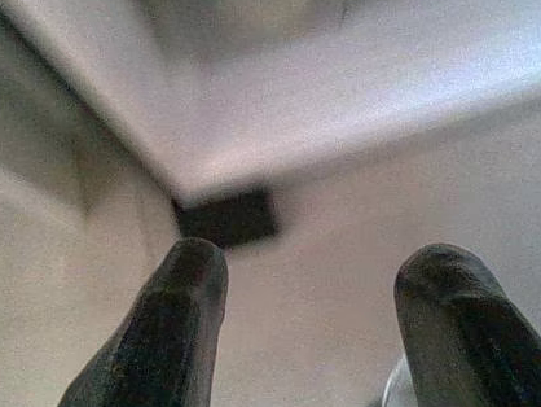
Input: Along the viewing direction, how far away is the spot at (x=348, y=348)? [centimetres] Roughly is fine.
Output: Roughly 57cm.
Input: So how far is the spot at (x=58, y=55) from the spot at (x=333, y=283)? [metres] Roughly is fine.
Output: Roughly 0.39m in a straight line.
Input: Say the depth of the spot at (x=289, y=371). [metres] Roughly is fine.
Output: I'd estimate 0.57m.
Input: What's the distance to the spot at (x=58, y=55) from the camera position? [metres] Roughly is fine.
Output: I'd say 0.31m.
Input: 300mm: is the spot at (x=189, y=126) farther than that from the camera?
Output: yes
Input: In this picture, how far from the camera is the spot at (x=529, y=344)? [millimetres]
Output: It's roughly 67mm from the lens.
